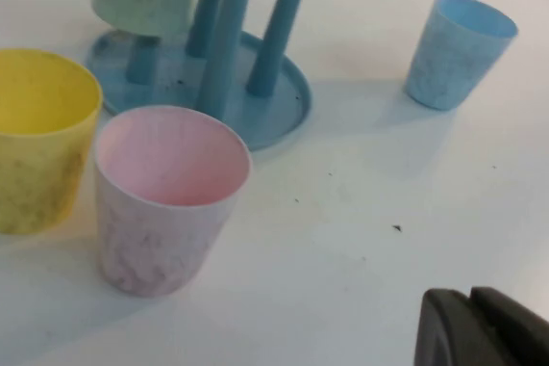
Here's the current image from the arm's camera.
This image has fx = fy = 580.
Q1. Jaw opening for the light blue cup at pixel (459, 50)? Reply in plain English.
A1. Around 6.7 cm across.

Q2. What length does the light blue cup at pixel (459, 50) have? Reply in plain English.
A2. close to 10.5 cm

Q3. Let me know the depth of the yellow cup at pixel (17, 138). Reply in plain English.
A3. It's about 27.8 cm away.

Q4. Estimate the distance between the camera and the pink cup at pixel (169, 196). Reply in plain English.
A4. Roughly 34.3 cm.

